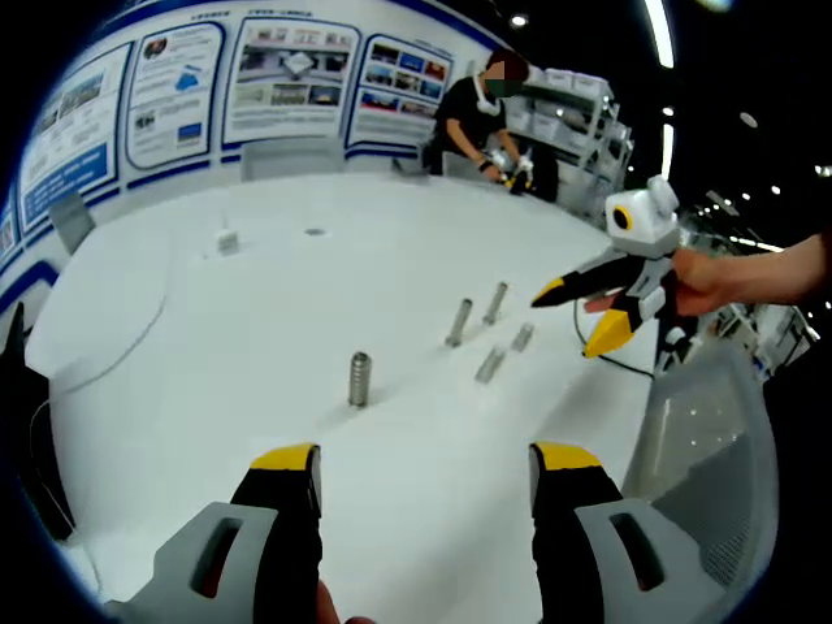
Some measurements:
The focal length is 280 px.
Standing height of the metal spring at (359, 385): 6 cm
